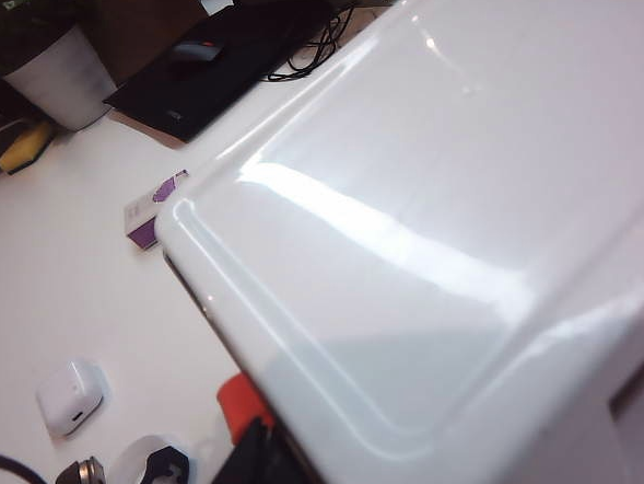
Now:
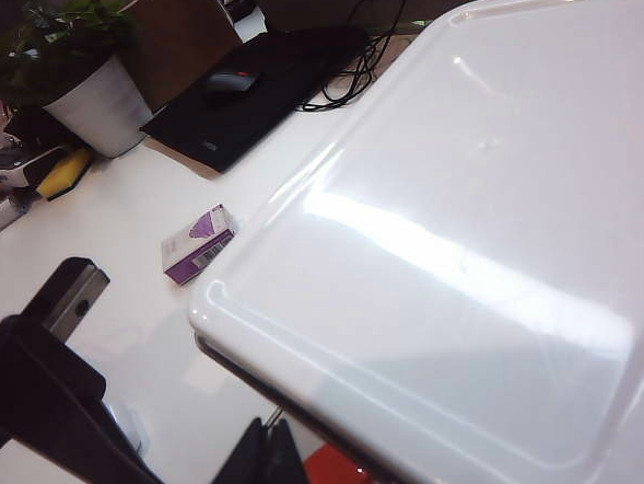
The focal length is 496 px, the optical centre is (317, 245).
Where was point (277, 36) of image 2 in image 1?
[243, 9]
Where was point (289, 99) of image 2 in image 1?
[254, 69]
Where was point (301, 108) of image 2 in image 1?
[266, 79]
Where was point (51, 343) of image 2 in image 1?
moved
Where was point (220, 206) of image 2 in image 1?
[184, 171]
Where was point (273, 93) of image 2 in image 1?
[238, 63]
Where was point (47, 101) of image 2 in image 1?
[6, 71]
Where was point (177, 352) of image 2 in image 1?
[141, 310]
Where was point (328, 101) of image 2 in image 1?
[293, 70]
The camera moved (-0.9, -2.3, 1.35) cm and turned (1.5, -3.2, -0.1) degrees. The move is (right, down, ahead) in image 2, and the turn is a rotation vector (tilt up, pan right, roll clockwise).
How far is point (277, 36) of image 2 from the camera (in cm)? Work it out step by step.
Match in image 1: (243, 9)
Lens distortion: small
Without the rotation = (243, 9) rotated by (-1.5, 3.2, 0.1) degrees = (272, 26)
Parallax in y = 26 − 36 = -10 px
Pixels from centre = 26 − 245 = -219 px
Depth = (focal length × move down − pixels from centre × move ahead) / parallax = (496 × (-2.3) − (-219) × 1.35) / (-10) = (-1140.8 − (-295.65)) / (-10) = -845.15 / (-10) = 84.5 cm
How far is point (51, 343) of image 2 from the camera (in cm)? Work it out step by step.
Match in image 1: it moved, so can't triangulate
Depth by eye ≈ 19.5 cm
